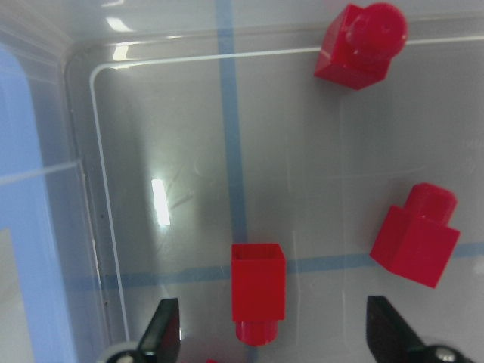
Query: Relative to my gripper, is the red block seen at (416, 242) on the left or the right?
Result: right
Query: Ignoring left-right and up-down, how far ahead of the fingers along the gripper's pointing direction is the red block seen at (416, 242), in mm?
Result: ~41 mm
